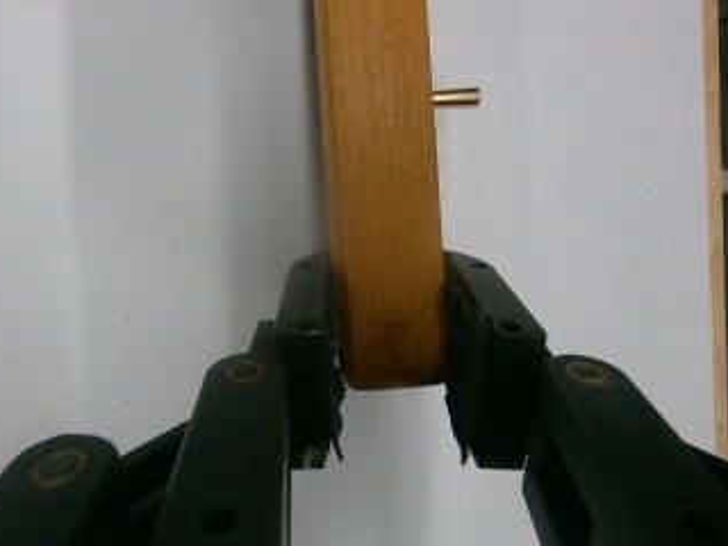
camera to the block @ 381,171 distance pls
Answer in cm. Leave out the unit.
10.4

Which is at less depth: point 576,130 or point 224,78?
point 224,78

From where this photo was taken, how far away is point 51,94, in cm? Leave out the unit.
16.2

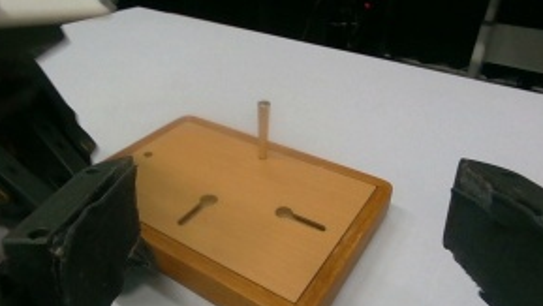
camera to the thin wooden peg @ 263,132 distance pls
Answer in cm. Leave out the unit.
26.8

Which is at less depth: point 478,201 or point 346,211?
point 478,201

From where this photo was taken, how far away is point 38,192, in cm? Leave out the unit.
15.4

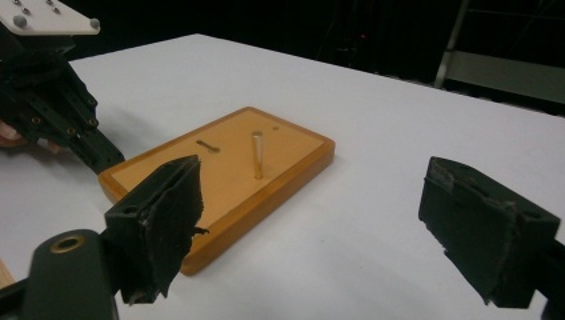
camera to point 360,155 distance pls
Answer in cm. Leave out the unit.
29.4

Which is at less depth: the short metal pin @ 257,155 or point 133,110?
short metal pin @ 257,155

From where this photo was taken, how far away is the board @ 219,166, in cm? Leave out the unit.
24.1

